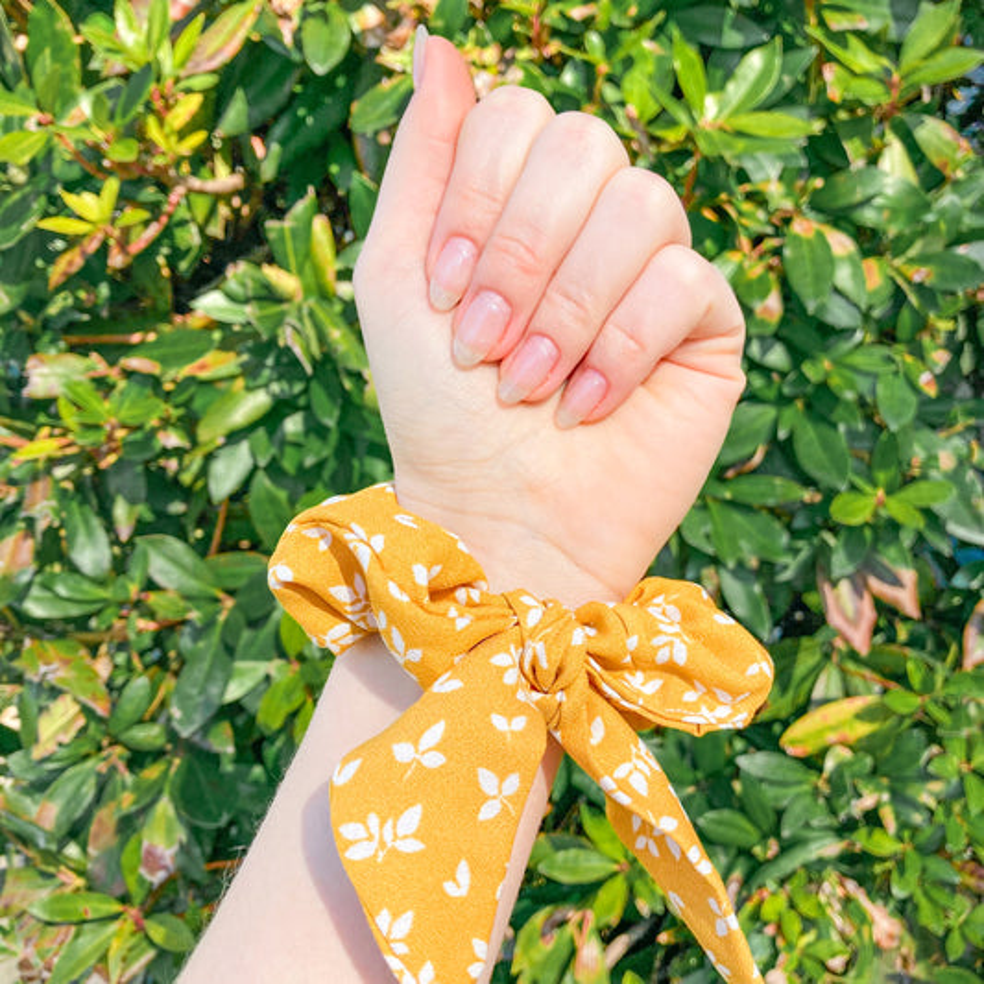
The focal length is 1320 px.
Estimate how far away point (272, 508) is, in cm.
37.9
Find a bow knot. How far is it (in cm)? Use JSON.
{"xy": [549, 654], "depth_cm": 27.4}
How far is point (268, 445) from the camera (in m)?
0.379
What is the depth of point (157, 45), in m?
0.343
